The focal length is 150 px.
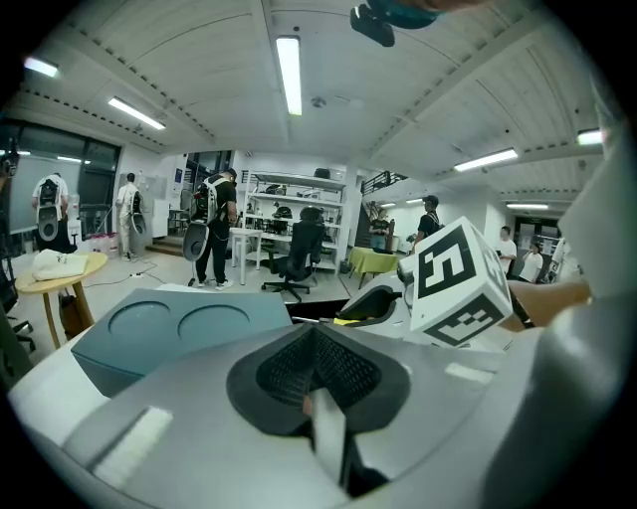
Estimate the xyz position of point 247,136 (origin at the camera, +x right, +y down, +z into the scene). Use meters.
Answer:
(-1.561, -2.682, 2.808)

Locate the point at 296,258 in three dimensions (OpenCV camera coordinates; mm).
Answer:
(-203, 76, 1617)

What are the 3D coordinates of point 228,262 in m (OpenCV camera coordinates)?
(-1.739, 0.221, 2.787)

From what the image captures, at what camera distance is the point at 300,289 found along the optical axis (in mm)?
2174

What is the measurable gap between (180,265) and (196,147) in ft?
9.872

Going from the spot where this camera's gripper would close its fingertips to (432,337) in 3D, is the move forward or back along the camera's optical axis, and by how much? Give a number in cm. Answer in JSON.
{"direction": "back", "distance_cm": 2.3}

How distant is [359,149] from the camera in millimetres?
3040

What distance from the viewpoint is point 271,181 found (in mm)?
3005

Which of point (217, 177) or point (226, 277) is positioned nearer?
point (217, 177)

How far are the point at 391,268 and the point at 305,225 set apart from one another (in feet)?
5.706

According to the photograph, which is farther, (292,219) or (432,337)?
(292,219)

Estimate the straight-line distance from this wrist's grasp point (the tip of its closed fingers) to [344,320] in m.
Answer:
0.113

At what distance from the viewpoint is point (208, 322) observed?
14.1cm

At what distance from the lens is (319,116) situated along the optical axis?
81.78 inches

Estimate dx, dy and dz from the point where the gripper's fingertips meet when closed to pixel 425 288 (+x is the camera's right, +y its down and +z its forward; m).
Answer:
(0.079, -0.024, -0.008)

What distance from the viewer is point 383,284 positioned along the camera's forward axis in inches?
7.25

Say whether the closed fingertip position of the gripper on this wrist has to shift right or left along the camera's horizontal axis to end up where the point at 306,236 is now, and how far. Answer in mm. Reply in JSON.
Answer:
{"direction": "left", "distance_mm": 103}

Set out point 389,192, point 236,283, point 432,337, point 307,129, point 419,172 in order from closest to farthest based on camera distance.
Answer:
point 432,337, point 236,283, point 307,129, point 419,172, point 389,192

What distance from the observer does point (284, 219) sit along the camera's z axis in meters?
2.677

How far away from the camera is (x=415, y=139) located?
2.099 meters

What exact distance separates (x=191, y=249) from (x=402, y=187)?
5918 millimetres

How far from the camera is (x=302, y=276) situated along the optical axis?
1.666m

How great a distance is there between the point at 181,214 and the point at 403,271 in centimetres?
581.2

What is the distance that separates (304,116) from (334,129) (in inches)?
25.99

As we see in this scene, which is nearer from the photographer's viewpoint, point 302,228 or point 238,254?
point 302,228

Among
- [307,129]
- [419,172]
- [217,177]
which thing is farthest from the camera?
[419,172]

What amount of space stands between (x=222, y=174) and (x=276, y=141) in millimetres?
2172
